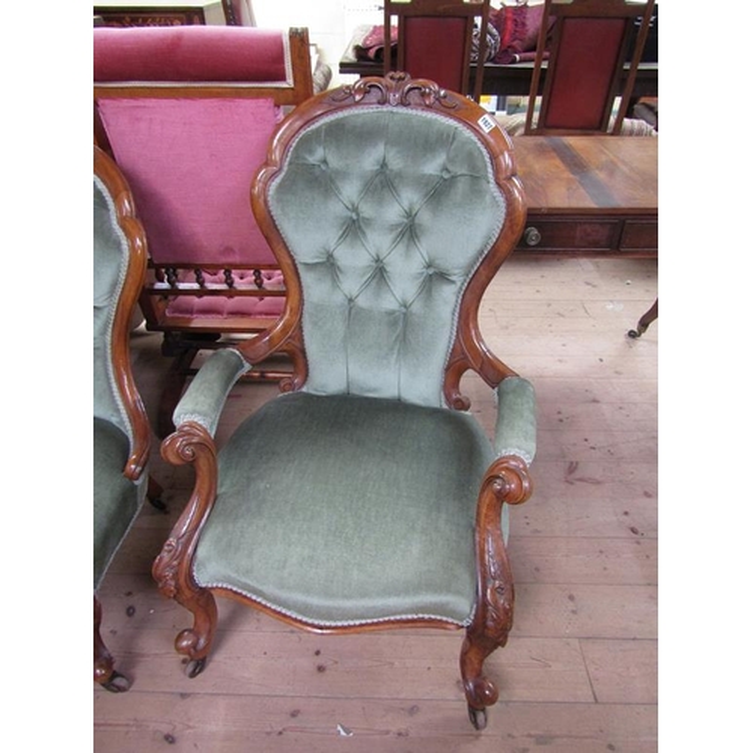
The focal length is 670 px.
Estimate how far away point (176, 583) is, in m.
1.215
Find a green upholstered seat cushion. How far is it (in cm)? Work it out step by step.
Location: (348, 511)
Edges: (210, 517), (475, 505)
Size in the image = sqrt((475 - 210)**2 + (517 - 505)**2) = 265 px
Actual size ~ 47.2 cm
Depth = focal length * actual size / size in the image = 670 * 47.2 / 265 = 119.3 cm
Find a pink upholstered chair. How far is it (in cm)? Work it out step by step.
Location: (199, 170)
Edges: (169, 429), (193, 26)
Size in the image = sqrt((193 - 169)**2 + (429 - 26)**2) = 404 px
Actual size ~ 92.0 cm
Depth = focal length * actual size / size in the image = 670 * 92.0 / 404 = 152.6 cm
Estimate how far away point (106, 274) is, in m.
1.266
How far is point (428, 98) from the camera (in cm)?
121.8
